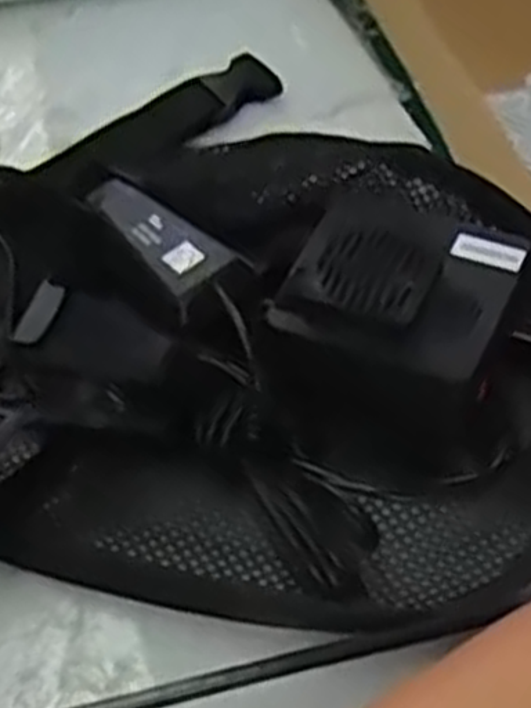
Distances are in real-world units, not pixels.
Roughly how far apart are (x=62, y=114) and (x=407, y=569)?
0.293 metres

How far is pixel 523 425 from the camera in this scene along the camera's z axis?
1.221 ft

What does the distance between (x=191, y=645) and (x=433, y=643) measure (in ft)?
0.264

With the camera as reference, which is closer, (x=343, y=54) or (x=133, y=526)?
(x=133, y=526)

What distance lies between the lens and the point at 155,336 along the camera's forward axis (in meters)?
0.334

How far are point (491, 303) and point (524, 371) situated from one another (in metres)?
0.030

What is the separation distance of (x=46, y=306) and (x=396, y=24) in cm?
34.7

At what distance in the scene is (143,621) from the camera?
344mm

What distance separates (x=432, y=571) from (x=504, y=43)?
0.598 meters

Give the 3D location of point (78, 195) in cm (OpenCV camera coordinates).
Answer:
(-6.6, -5.5, 39.1)

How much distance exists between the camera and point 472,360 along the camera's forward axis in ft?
1.147

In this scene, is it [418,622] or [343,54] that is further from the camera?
[343,54]

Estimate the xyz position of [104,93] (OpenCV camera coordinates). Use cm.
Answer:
(-7.6, -12.2, 53.0)

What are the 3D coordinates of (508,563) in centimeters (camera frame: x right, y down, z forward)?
(8.1, 7.0, 34.2)

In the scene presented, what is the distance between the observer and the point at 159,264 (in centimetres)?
35.7

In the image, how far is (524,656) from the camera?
28.1cm

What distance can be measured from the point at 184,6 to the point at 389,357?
0.962ft

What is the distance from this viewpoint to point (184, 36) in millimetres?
560

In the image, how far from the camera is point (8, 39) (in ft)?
1.851

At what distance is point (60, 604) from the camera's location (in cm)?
35.0
